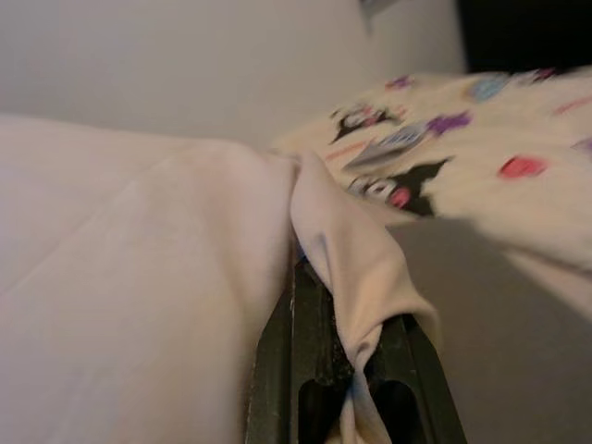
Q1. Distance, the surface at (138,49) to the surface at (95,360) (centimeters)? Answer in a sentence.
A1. A string stretched from the surface at (138,49) to the surface at (95,360) would measure 98.5 cm.

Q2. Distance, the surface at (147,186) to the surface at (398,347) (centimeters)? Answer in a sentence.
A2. A string stretched from the surface at (147,186) to the surface at (398,347) would measure 8.7 cm.

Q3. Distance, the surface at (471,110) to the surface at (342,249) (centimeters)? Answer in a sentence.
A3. A string stretched from the surface at (471,110) to the surface at (342,249) would measure 98.6 cm.

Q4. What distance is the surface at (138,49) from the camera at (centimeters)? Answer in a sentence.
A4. The surface at (138,49) is at a depth of 89.2 cm.

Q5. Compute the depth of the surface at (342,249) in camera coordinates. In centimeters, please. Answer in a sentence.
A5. The z-distance from the camera to the surface at (342,249) is 8.0 cm.

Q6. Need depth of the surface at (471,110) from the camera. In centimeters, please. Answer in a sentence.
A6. Relative to the camera, the surface at (471,110) sits at a depth of 92.5 cm.

